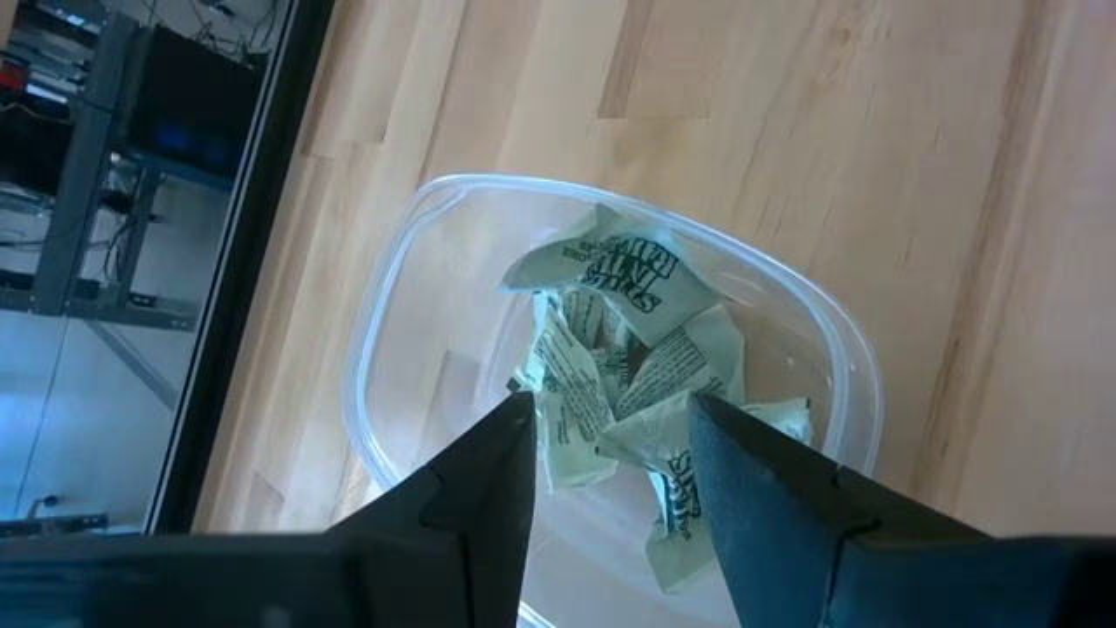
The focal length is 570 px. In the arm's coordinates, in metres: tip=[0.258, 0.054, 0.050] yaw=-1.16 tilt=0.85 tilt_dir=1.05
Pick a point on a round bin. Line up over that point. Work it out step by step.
Round bin: pixel (443, 328)
Going straight down, the gripper lands at: (668, 429)
Error right in the image ≈ -0.109 m
Error up in the image ≈ 0.050 m
Image right, in the arm's axes = (cos(yaw), sin(yaw)) = (cos(-1.16), sin(-1.16)) = (0.399, -0.917)
Image up, in the arm's axes = (-sin(yaw), cos(yaw)) = (0.917, 0.399)
Move = error right * image right + error up * image up = -0.109 * (0.399, -0.917) + 0.050 * (0.917, 0.399) = (0.002, 0.120) m
Goal = tip + move = (0.258, 0.054) + (0.002, 0.120) = (0.260, 0.174) m
Length of the move = sqrt(0.002^2 + 0.120^2) = 0.120 m
Lined up to begin with (within 0.02 m)? 0.120 >= 0.02, so no
